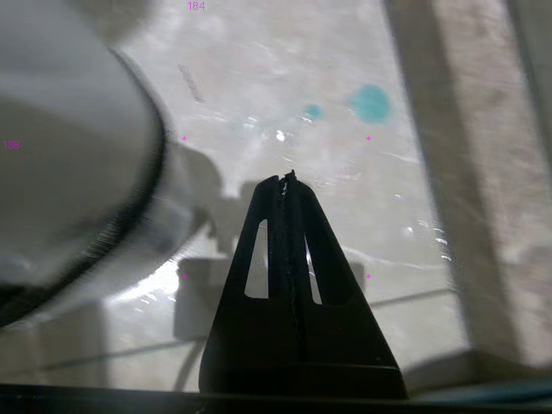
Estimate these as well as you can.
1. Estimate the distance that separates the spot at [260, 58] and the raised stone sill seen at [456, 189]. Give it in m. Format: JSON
{"value_m": 0.157}
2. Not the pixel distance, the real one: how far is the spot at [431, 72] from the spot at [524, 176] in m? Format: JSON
{"value_m": 0.085}
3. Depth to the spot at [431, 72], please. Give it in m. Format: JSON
{"value_m": 0.249}
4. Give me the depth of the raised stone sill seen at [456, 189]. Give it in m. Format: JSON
{"value_m": 0.245}
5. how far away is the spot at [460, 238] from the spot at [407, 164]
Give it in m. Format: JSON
{"value_m": 0.060}
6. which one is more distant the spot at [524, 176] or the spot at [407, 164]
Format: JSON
{"value": "spot at [407, 164]"}
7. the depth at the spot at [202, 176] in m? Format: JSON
{"value_m": 0.242}
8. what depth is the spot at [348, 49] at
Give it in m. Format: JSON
{"value_m": 0.275}
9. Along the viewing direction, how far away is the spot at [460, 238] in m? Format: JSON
{"value_m": 0.250}
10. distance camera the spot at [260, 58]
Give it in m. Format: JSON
{"value_m": 0.261}
